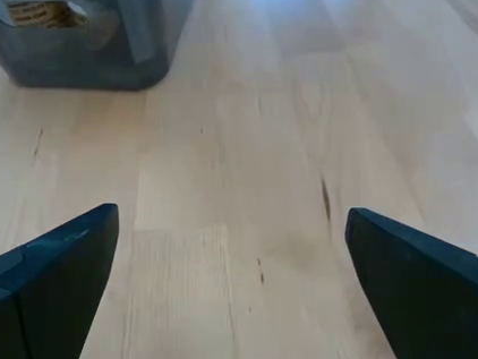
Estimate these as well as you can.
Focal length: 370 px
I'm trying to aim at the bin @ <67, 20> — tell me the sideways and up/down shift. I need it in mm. Left: 86mm, up: 59mm
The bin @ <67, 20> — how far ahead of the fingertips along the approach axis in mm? 136mm
